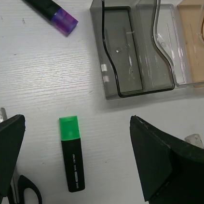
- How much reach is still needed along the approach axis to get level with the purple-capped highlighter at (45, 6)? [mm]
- 197 mm ahead.
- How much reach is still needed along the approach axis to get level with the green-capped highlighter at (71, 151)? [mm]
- 28 mm ahead.
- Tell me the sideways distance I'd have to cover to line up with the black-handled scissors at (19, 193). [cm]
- Around 8.0 cm left.
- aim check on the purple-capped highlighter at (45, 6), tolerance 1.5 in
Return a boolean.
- False
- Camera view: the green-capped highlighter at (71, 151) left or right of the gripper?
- I'm going with left.
